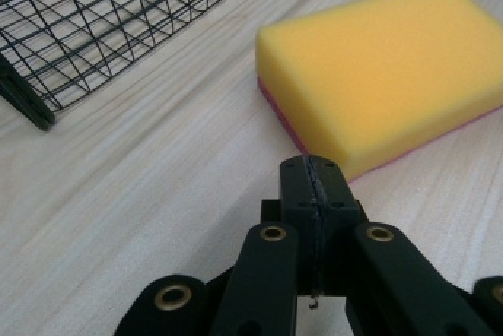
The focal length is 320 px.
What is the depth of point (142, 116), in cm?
14.5
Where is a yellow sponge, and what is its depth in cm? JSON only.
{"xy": [384, 69], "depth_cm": 12.9}
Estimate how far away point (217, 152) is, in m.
0.139
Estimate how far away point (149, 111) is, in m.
0.146
